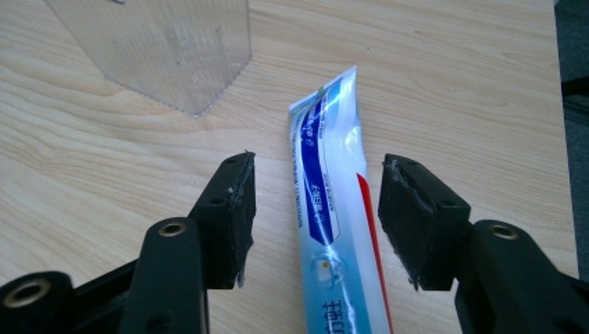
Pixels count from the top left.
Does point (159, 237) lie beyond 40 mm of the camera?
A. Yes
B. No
A.
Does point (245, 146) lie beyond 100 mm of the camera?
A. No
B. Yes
B.
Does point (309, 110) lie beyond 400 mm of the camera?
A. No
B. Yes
A.
